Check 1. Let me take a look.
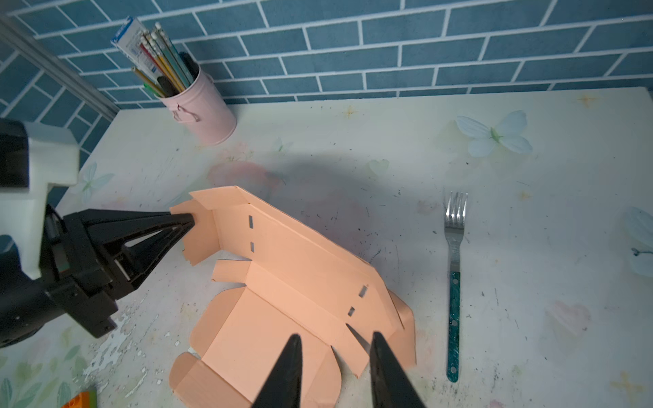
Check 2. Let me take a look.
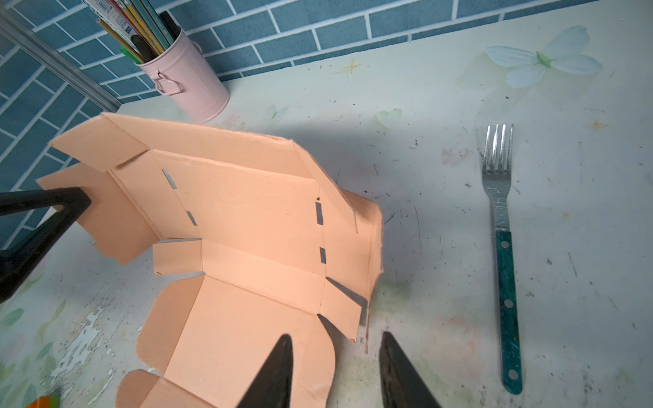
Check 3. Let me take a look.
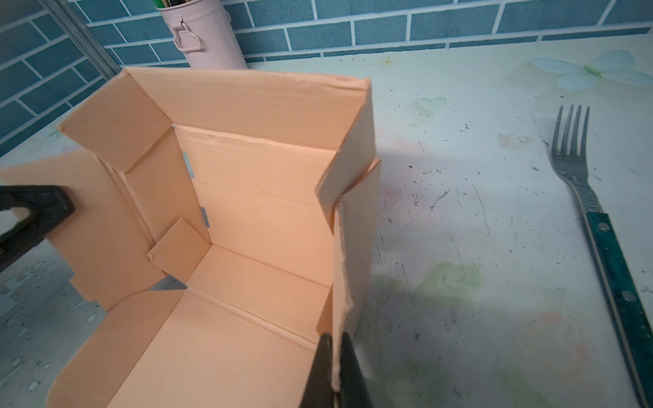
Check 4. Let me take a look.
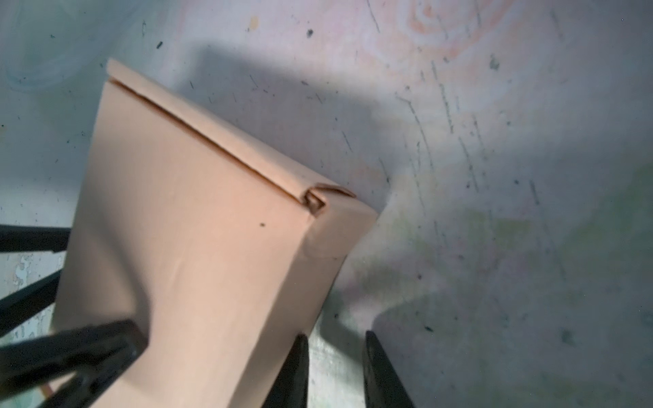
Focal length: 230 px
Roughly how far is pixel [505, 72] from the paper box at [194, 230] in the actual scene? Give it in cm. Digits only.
11.7
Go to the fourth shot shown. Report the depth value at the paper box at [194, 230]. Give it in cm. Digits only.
7.6
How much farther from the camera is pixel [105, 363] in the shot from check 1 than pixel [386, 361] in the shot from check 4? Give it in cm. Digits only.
28.2
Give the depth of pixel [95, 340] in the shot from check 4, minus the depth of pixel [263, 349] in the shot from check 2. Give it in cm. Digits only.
-15.9
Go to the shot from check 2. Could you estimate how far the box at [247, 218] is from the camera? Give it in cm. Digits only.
20.3
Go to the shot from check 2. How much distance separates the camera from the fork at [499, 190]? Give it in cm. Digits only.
23.1
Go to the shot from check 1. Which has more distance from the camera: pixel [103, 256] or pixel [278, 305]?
pixel [278, 305]
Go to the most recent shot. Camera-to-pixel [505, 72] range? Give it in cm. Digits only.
7.9
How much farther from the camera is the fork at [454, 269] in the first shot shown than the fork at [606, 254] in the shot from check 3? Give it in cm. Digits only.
15.0
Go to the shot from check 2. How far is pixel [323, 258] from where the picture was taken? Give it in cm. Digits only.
19.6
